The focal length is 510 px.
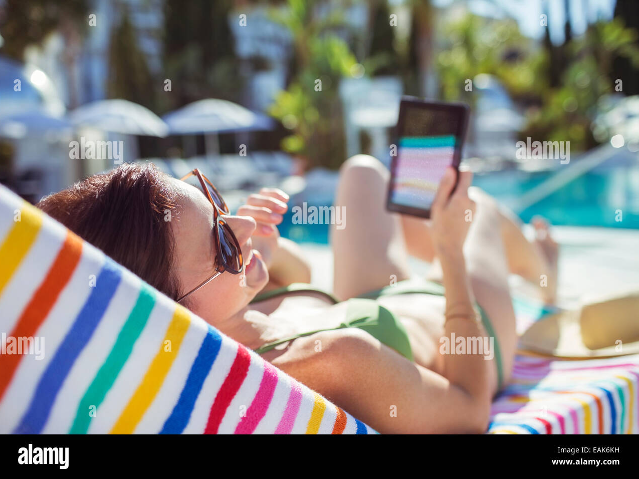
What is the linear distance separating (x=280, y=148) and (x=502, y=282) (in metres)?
19.9

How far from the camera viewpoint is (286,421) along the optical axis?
106cm

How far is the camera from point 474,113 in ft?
64.4

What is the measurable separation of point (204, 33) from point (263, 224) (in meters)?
22.0

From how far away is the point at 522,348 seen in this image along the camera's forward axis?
2.46 m

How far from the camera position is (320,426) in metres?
1.10

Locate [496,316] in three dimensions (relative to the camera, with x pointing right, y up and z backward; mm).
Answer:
(700, -304, -2003)

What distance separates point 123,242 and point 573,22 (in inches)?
1020

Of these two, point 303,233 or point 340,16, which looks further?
point 340,16

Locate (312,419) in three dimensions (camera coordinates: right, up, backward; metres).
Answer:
(-0.02, -0.39, -1.09)

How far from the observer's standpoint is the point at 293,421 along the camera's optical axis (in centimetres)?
107

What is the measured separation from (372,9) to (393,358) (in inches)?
832

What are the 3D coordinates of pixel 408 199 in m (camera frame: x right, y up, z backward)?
(0.38, 0.17, -2.14)

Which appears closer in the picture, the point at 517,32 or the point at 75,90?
the point at 75,90

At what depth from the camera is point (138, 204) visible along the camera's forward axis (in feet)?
3.55

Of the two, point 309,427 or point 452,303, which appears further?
point 452,303

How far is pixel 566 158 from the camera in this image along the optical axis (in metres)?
16.6

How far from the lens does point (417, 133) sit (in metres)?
2.03

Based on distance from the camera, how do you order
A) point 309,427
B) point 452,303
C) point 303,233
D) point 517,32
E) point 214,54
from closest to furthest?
point 309,427 < point 452,303 < point 303,233 < point 214,54 < point 517,32

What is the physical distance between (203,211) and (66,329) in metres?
0.50

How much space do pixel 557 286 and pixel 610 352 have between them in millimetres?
1172

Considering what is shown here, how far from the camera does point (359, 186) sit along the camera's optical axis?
2.30m

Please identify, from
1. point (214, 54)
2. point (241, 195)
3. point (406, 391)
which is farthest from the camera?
point (214, 54)
